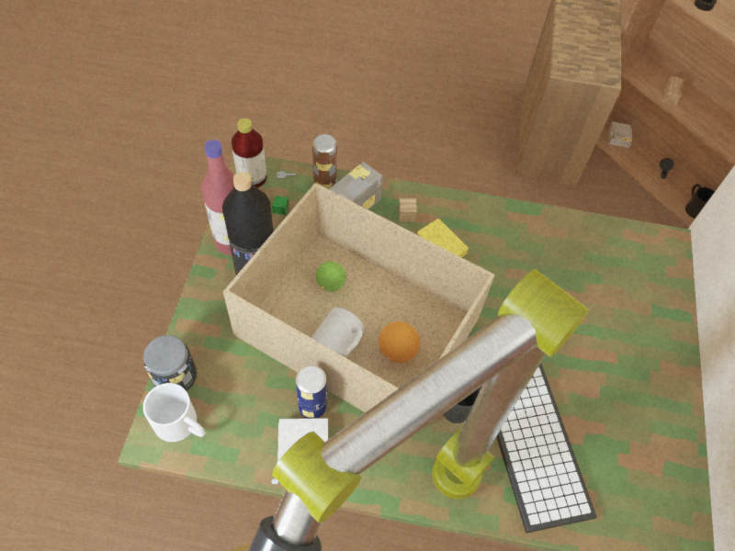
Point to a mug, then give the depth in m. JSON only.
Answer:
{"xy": [340, 331], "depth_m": 1.342}

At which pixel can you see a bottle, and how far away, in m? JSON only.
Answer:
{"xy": [249, 152], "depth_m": 1.512}

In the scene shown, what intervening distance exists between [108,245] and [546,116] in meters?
1.466

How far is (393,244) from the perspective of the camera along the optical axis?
141.5cm

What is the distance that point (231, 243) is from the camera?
135.4 cm

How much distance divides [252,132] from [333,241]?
0.948ft

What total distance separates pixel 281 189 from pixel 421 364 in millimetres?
526

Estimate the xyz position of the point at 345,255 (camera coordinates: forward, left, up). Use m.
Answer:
(1.525, 0.047, 0.043)

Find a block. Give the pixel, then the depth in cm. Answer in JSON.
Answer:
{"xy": [280, 205], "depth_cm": 155.6}

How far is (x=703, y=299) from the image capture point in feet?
4.833

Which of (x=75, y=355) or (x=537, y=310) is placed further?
(x=75, y=355)

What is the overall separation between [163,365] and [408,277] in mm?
523

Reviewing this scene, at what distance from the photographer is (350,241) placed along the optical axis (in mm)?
1494

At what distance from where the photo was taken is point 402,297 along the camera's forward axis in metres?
1.477

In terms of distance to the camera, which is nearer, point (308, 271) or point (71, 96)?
point (308, 271)

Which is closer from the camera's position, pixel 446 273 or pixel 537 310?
pixel 537 310

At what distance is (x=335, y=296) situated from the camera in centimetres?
147.1

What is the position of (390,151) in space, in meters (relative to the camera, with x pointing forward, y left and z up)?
(2.556, -0.085, 0.446)

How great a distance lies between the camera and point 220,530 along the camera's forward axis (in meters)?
1.840

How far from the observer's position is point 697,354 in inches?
56.71
